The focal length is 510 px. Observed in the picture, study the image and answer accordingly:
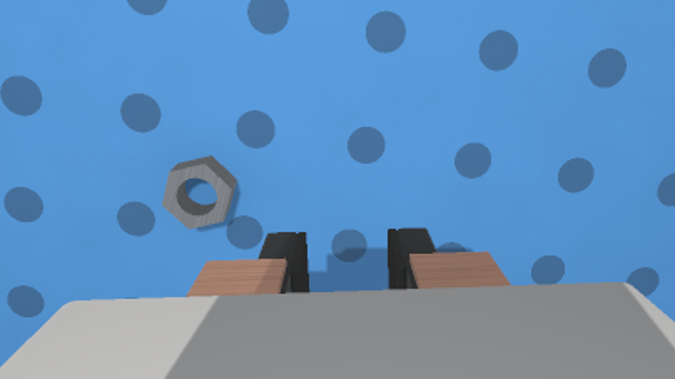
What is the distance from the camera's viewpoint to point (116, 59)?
0.850 ft

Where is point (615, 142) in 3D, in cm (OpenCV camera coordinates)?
(15.3, -2.6, 27.8)

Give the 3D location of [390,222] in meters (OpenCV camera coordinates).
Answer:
(0.030, 0.019, 0.290)

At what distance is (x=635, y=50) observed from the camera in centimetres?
26.3

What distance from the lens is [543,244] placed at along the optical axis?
0.973 ft

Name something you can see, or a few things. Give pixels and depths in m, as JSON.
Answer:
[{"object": "nut", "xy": [196, 209], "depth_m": 0.276}]

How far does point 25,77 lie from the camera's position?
26.1 cm

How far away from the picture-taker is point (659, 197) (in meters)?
0.289

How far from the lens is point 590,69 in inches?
10.45

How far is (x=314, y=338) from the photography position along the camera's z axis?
0.073 meters

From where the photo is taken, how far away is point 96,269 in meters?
0.295
